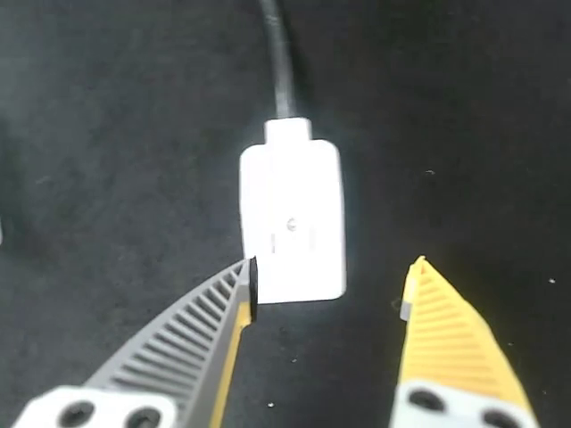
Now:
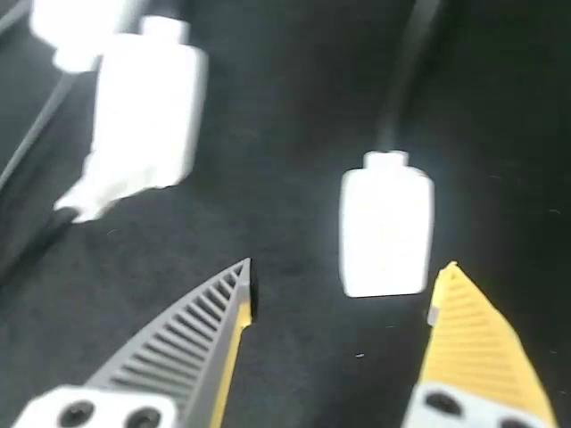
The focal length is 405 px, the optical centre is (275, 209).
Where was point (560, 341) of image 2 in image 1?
[511, 329]
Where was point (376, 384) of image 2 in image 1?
out of view
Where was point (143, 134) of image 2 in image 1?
out of view
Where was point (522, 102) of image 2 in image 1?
[339, 59]
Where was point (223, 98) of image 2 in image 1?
[17, 146]
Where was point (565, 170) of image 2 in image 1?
[422, 121]
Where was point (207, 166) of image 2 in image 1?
[25, 224]
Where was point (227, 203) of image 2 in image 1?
[59, 260]
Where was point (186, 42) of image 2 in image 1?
out of view
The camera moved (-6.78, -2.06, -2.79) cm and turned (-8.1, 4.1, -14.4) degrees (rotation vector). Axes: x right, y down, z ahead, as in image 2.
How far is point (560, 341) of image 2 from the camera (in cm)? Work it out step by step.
Same point in image 1: (511, 329)
Lens distortion: small
With the camera's turn undone = (511, 329) rotated by (8.1, -4.1, 14.4) degrees = (439, 313)
Shift in x = 439 - 560 = -121 px
Pixels from centre = 439 - 275 = 164 px
Depth = (focal length * move right - pixels from centre * move ahead) / shift = (405 * (-6.78) - 164 * (-2.79)) / (-121) = (-2745.9 - (-457.56)) / (-121) = -2288.34 / (-121) = 18.9 cm
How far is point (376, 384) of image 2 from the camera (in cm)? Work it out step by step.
Same point in image 1: out of view, so can't triangulate
Estimated depth ≈ 19.6 cm
